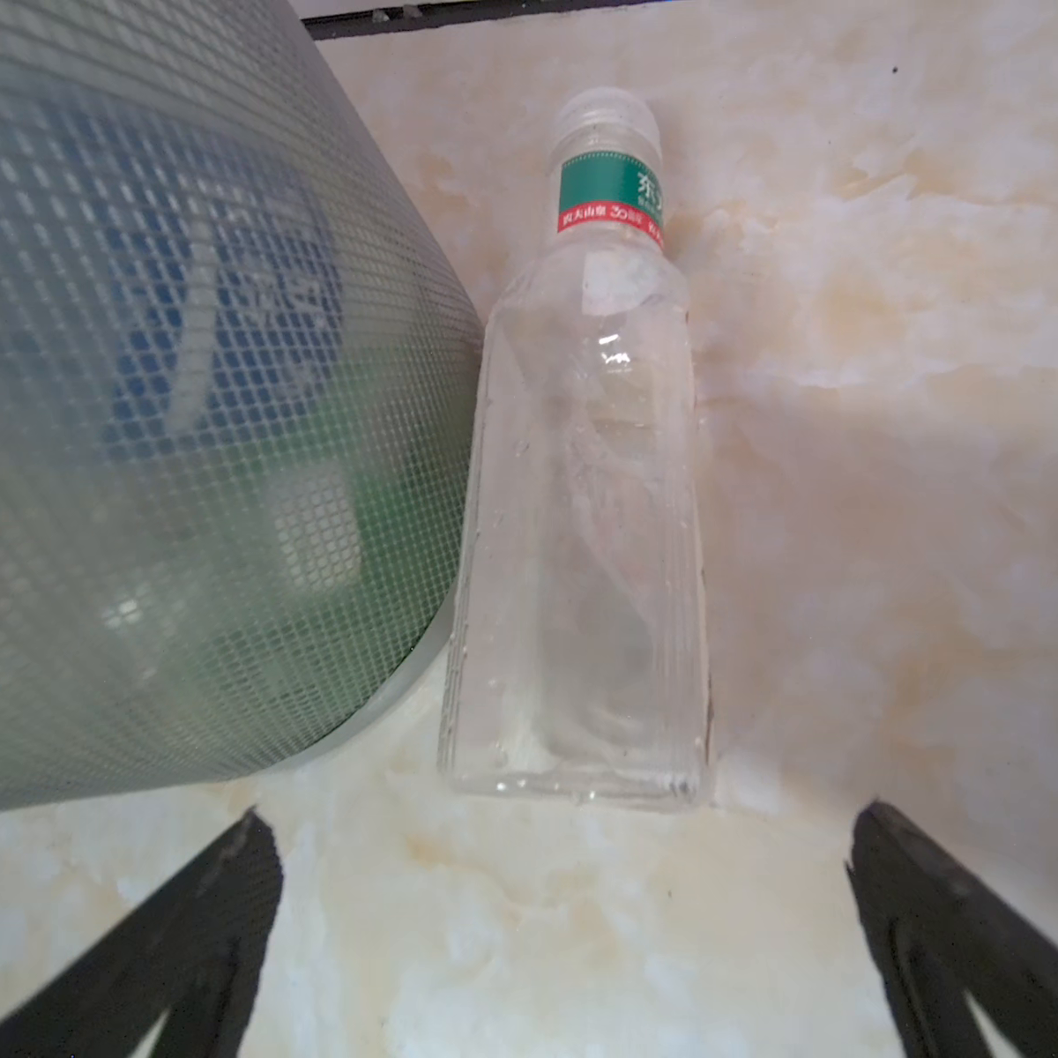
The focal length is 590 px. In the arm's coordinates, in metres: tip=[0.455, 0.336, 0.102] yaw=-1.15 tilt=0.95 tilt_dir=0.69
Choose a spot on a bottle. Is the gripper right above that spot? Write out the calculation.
Bottle: pixel (578, 703)
Going straight down, the gripper lands at: (660, 819)
Gap right in the image ≈ -0.004 m
Gap up in the image ≈ 0.023 m
Image right, in the arm's axes = (cos(yaw), sin(yaw)) = (cos(-1.15), sin(-1.15)) = (0.408, -0.913)
Image up, in the arm's axes = (-sin(yaw), cos(yaw)) = (0.913, 0.408)
Move = gap right * image right + gap up * image up = -0.004 * (0.408, -0.913) + 0.023 * (0.913, 0.408) = (0.019, 0.013) m
Goal = tip + move = (0.455, 0.336) + (0.019, 0.013) = (0.474, 0.349) m
Length of the move = sqrt(0.019^2 + 0.013^2) = 0.023 m
Lined up (within 0.02 m)? 0.023 >= 0.02, so no
